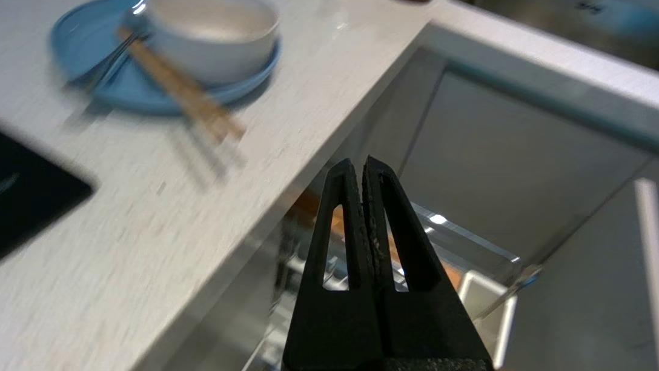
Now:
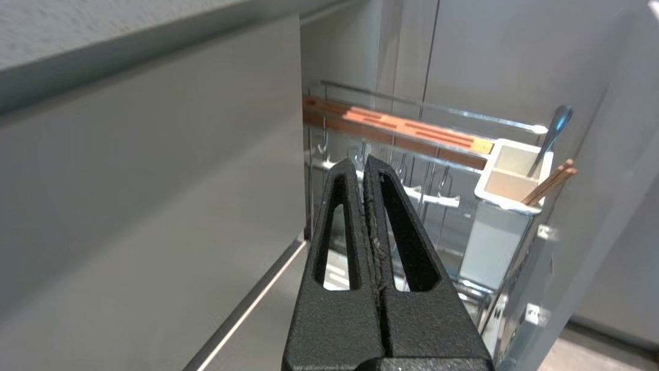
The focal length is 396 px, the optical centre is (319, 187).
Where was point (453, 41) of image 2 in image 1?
[442, 130]
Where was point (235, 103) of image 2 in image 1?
[211, 318]
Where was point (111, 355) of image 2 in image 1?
out of view
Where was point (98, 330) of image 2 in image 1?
out of view
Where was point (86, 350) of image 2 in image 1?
out of view
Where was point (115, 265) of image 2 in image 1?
out of view
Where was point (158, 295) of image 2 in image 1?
out of view
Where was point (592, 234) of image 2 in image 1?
out of view
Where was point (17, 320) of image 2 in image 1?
out of view
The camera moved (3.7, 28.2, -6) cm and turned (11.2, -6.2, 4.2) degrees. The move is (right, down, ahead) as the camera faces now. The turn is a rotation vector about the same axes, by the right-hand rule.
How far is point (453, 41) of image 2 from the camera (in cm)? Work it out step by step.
Match in image 1: (442, 130)
Lens distortion: small
Without the rotation = (442, 130) rotated by (-11.2, 6.2, -4.2) degrees = (487, 196)
Parallax in y = 196 - 41 = 155 px
Pixels from centre = 196 - 187 = 9 px
Depth = (focal length × move down - pixels from centre × move ahead) / parallax = (396 × 28.2 - 9 × (-6)) / 155 = (11167.2 - (-54)) / 155 = 11221.2 / 155 = 72.4 cm
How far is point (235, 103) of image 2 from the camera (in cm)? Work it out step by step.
Match in image 1: (211, 318)
Lens distortion: small
Without the rotation = (211, 318) rotated by (-11.2, 6.2, -4.2) degrees = (262, 414)
Parallax in y = 414 - 103 = 311 px
Pixels from centre = 414 - 187 = 227 px
Depth = (focal length × move down - pixels from centre × move ahead) / parallax = (396 × 28.2 - 227 × (-6)) / 311 = (11167.2 - (-1362)) / 311 = 12529.2 / 311 = 40.3 cm
